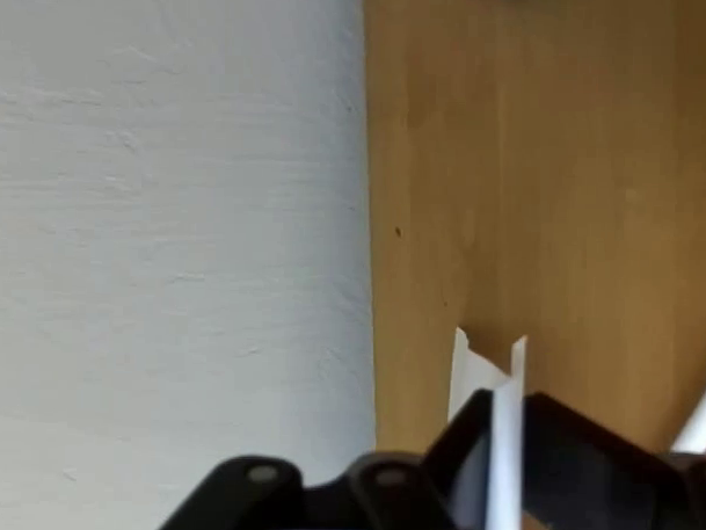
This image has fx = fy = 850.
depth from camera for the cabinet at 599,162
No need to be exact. 232 mm
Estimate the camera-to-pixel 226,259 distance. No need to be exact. 398 mm
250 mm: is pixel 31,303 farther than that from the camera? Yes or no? Yes
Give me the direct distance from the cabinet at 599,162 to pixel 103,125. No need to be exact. 228 mm
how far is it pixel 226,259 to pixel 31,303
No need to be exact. 87 mm
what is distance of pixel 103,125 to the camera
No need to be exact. 375 mm
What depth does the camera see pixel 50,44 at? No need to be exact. 365 mm
